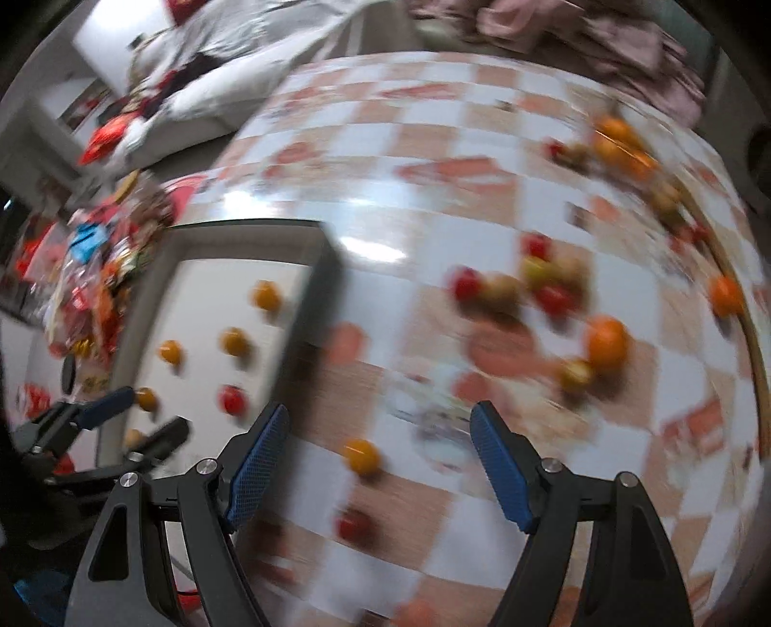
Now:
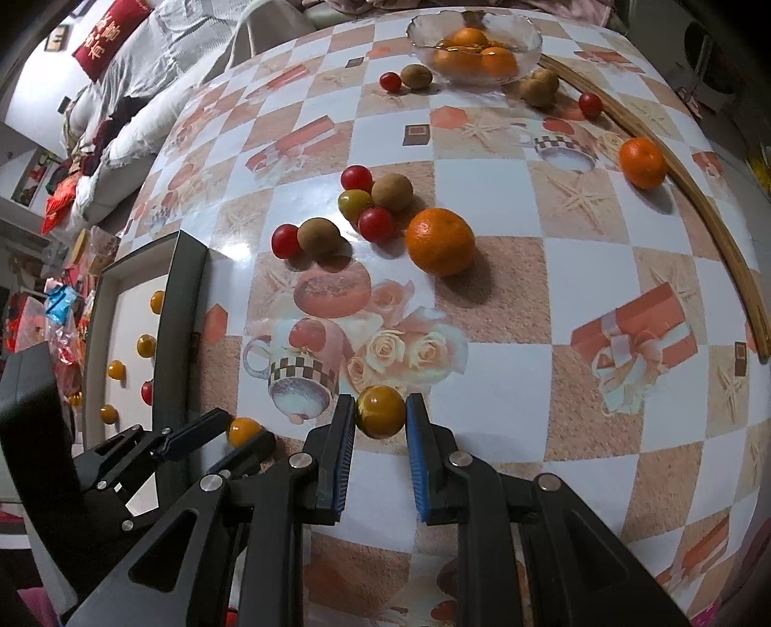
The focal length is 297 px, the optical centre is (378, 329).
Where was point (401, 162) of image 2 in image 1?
[568, 242]
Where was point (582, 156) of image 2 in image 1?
[687, 279]
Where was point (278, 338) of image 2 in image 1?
[438, 384]
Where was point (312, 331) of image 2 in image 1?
[481, 386]
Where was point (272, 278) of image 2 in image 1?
[432, 315]
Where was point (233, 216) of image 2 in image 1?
[379, 227]
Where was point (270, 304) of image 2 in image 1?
[427, 343]
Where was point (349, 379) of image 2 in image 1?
hidden
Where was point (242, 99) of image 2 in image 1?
[372, 94]
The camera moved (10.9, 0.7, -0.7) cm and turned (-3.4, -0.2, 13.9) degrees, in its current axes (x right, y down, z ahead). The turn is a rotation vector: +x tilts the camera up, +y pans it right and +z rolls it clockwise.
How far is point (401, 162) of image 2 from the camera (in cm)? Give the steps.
Match in image 1: (568, 242)
Lens distortion: too large to triangulate
Estimated depth ≈ 19.0 cm
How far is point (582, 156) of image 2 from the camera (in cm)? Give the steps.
Match in image 1: (687, 279)
Lens distortion: too large to triangulate
Estimated depth ≈ 15.1 cm
